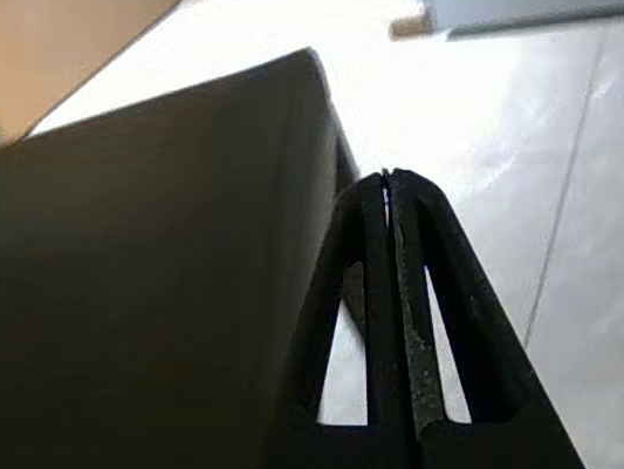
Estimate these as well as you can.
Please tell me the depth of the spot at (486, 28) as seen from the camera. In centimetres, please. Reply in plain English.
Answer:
The camera sees the spot at (486, 28) at a depth of 165.1 centimetres.
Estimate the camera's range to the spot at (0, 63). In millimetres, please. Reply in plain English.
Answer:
The spot at (0, 63) is at a depth of 2047 millimetres.
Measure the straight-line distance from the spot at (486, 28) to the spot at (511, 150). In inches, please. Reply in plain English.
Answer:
As the crow flies, the spot at (486, 28) to the spot at (511, 150) is 20.2 inches.
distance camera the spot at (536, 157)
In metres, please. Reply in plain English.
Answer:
The distance from the camera to the spot at (536, 157) is 1.204 metres.
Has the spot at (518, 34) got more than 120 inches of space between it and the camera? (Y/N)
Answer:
N
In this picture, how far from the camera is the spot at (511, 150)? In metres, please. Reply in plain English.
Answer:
The estimated depth of the spot at (511, 150) from the camera is 1.248 metres.
